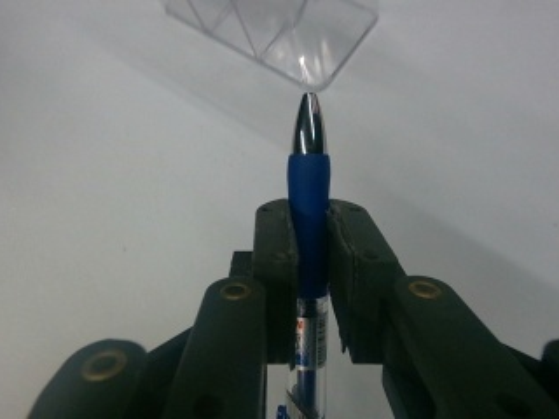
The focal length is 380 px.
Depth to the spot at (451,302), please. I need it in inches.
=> About 2.6 in.
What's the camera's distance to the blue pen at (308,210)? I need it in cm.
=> About 9.4 cm.
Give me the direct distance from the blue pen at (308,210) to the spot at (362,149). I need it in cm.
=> About 10.1 cm.
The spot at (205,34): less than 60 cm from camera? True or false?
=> True.
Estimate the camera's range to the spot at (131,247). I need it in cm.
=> About 20.0 cm.
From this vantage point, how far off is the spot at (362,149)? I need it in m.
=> About 0.186 m.
